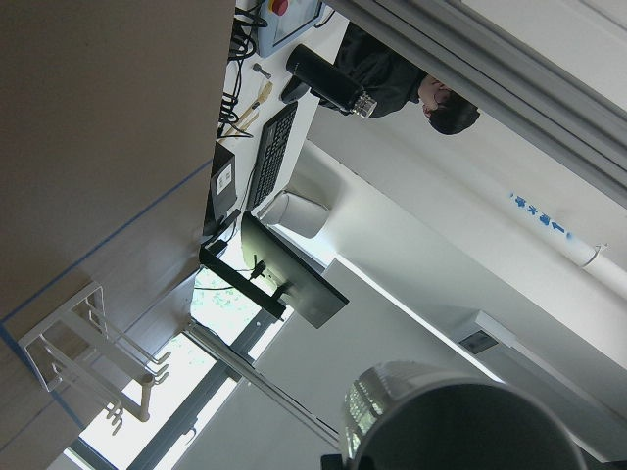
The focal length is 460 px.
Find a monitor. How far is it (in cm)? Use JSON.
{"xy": [295, 281], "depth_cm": 114.0}
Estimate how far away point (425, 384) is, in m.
0.181
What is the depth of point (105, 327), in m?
0.844
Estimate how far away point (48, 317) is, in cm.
64.7
